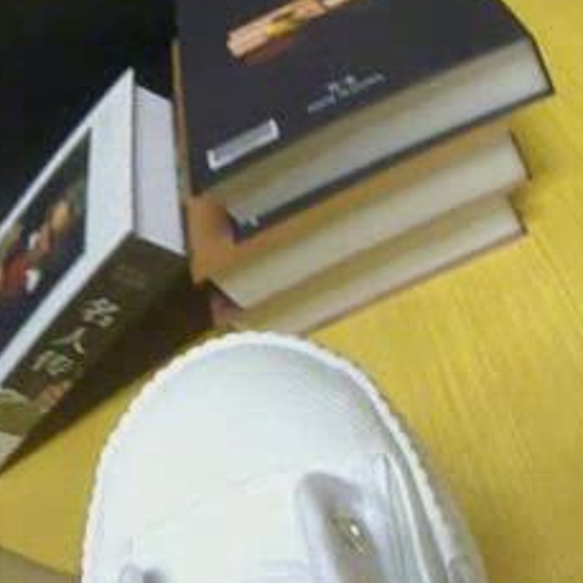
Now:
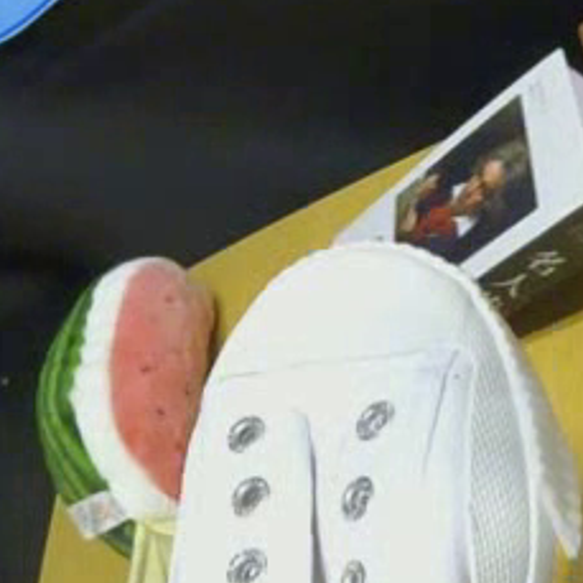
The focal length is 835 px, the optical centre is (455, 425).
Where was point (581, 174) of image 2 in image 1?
[122, 207]
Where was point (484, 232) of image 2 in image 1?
[45, 285]
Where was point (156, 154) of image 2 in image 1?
out of view
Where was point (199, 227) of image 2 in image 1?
out of view
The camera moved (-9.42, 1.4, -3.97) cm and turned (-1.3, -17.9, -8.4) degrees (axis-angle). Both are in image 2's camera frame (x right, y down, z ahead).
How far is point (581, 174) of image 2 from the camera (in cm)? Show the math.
In image 1: (122, 207)
Lens distortion: too large to triangulate
Depth ~ 44.6 cm
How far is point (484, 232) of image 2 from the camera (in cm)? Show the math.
In image 1: (45, 285)
Lens distortion: too large to triangulate
Depth ~ 50.1 cm
